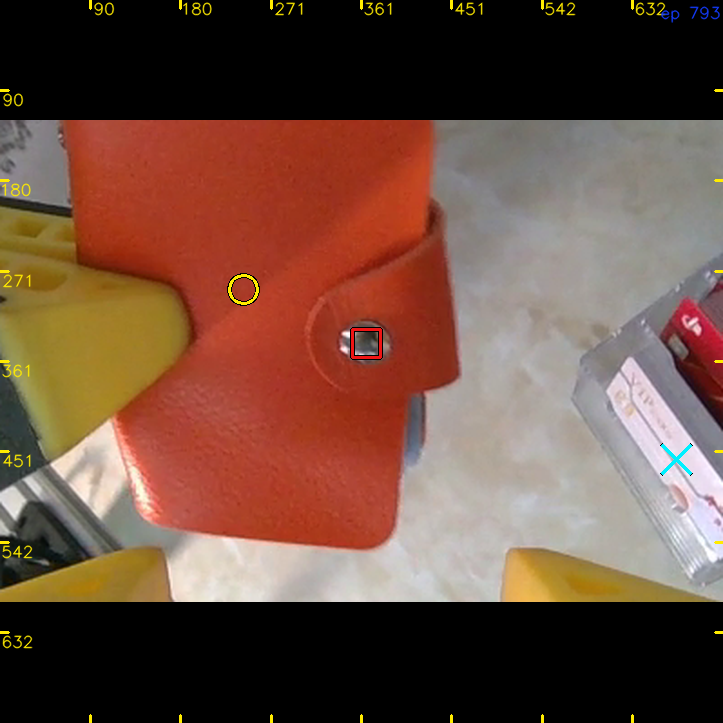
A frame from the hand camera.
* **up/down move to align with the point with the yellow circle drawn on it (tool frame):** up 0.5 inches
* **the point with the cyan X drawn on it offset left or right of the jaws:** right 5.8 inches
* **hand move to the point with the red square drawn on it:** right 0.3 inches / up 0.1 inches / forward 2.4 inches
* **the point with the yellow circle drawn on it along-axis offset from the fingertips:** 2.6 inches
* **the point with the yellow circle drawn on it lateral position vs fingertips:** left 0.7 inches
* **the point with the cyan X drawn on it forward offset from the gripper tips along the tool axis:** 7.0 inches
